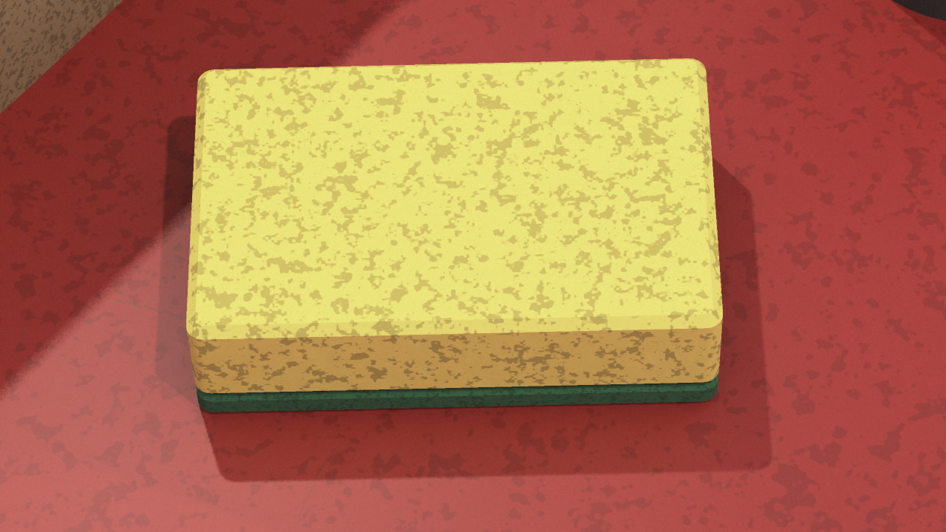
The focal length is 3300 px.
Give me the depth of the sponge @ (454, 236). Answer in a sentence.
Answer: The distance between the camera and the sponge @ (454, 236) comes out to 66.7 cm.
Camera distance of the surface at (642, 256)? Answer in a sentence.
Answer: From the lens, the surface at (642, 256) is about 66.3 cm away.
Tell me if the surface at (450, 397) is beyond 30 cm from the camera.
Answer: yes
Check whether the distance from the camera to the surface at (465, 492) exceeds 100 cm.
Answer: no
